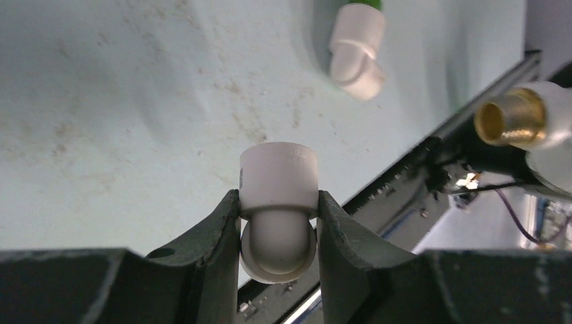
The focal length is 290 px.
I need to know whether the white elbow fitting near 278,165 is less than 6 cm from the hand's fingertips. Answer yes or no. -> Yes.
